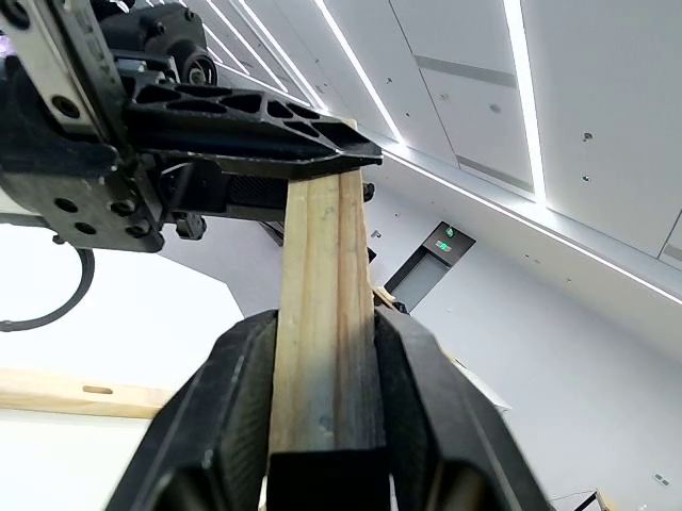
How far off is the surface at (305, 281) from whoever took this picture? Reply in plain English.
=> It's roughly 9.3cm from the lens.
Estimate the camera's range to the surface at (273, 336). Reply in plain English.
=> Roughly 8.3cm from the viewpoint.
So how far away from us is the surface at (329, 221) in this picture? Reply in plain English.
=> Estimated at 10.3cm.
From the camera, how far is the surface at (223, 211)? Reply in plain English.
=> I'd estimate 14.3cm.
